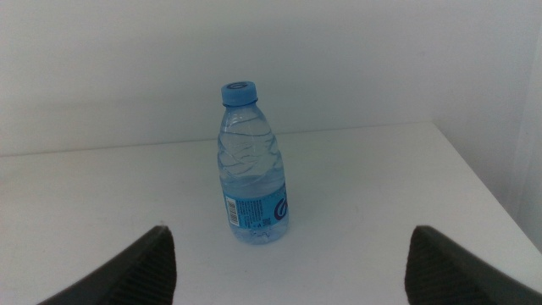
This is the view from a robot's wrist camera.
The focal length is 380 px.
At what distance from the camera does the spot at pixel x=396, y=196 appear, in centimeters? 44.4 centimeters
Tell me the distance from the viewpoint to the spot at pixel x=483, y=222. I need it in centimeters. 38.7 centimeters
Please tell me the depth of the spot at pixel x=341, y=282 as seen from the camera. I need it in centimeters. 33.5 centimeters
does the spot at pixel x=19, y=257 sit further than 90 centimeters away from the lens no
